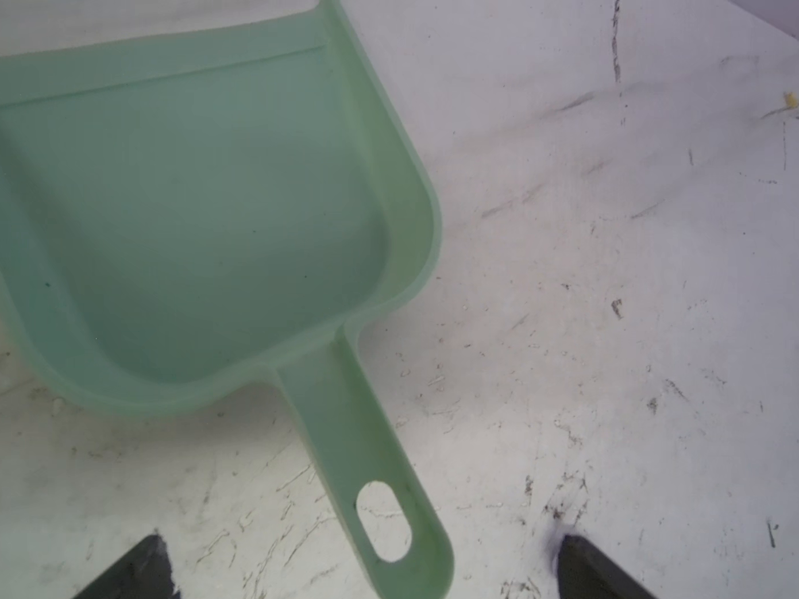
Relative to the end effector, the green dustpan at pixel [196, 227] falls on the left.
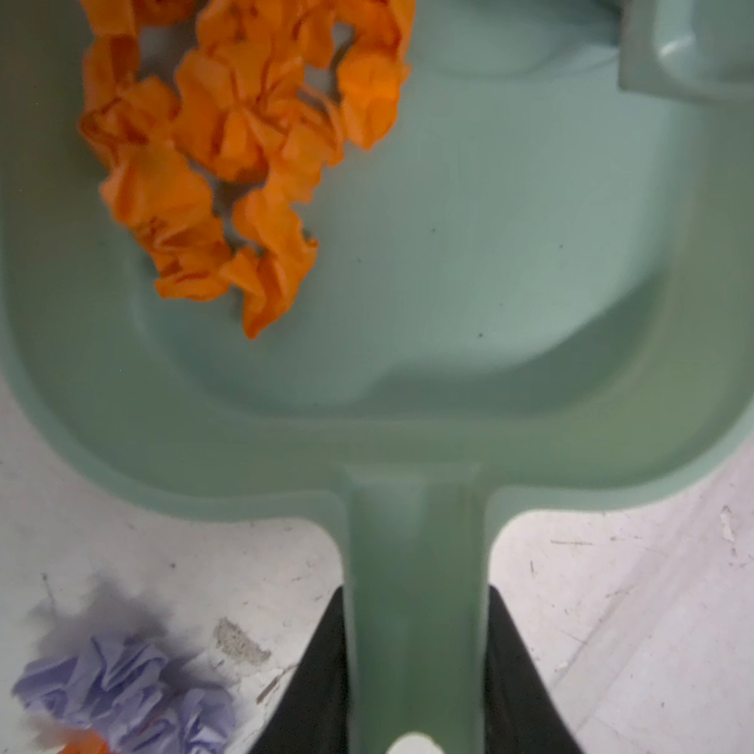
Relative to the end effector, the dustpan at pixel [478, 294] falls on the right.
